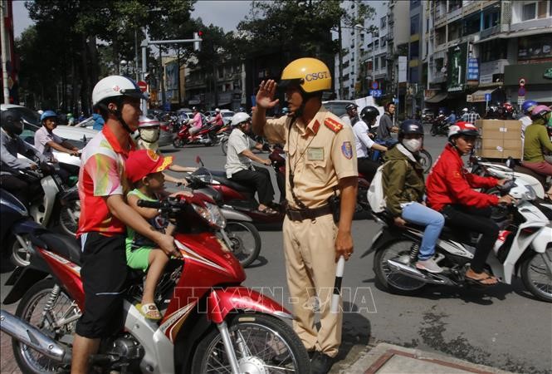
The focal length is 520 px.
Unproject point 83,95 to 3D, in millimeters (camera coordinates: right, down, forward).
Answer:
(-13540, -6391, 36875)

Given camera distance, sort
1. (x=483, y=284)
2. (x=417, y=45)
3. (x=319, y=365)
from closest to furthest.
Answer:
(x=319, y=365) → (x=483, y=284) → (x=417, y=45)

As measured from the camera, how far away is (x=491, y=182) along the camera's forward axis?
495 centimetres

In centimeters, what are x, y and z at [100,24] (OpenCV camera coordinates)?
(-999, -925, 2991)

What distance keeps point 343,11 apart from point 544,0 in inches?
557

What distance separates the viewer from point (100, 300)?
8.99ft

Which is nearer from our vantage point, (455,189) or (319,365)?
(319,365)

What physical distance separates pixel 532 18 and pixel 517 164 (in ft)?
118

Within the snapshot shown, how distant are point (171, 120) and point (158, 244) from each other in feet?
89.0

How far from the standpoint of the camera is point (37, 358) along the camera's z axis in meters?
3.33

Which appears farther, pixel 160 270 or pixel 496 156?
pixel 496 156

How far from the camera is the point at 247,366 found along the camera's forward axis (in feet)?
8.83

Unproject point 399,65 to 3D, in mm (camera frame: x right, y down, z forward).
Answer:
(11555, -11361, 49000)

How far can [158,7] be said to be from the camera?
29.5m

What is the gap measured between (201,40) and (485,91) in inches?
1128

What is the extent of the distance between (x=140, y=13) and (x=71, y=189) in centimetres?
2394

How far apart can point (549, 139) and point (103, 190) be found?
729 centimetres

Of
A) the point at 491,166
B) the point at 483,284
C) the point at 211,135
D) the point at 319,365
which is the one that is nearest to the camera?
the point at 319,365

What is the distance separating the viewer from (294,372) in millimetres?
2705

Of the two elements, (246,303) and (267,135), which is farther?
(267,135)

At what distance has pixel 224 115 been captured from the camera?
1341 inches

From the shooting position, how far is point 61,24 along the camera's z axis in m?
34.5

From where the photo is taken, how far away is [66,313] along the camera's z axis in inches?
125
